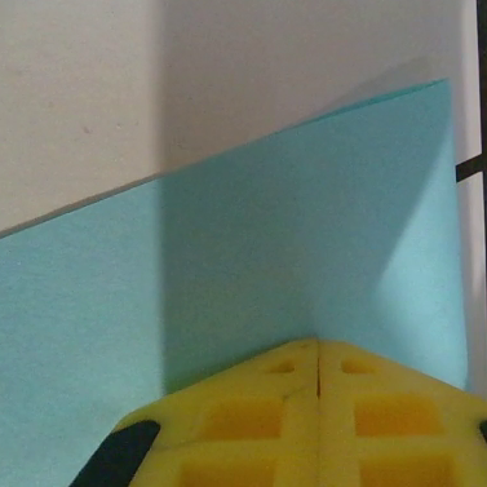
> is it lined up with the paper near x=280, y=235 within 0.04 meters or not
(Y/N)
Y
